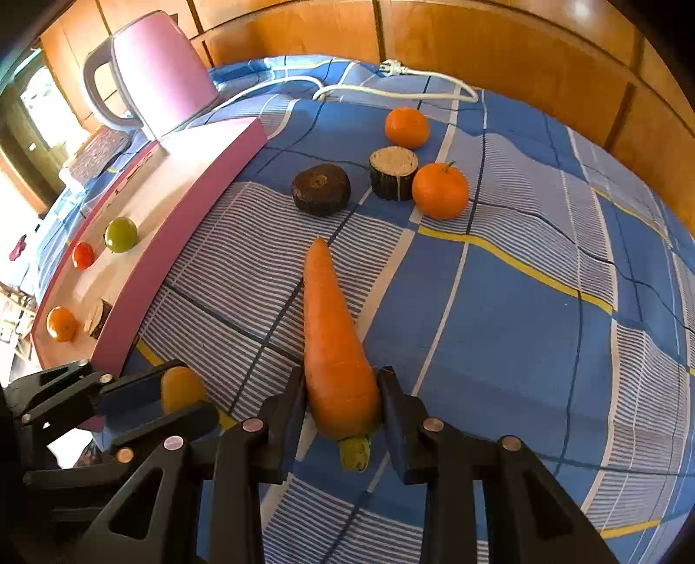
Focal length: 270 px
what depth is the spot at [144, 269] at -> approx. 13.8 centimetres
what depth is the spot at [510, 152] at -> approx. 18.5 centimetres
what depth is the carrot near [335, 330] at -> approx. 11.3 centimetres
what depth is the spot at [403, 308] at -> approx. 13.7 centimetres
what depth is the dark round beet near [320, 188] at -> approx. 15.8 centimetres
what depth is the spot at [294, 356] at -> approx. 13.0 centimetres
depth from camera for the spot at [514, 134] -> approx. 19.9 centimetres
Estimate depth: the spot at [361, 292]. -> approx. 14.4 centimetres
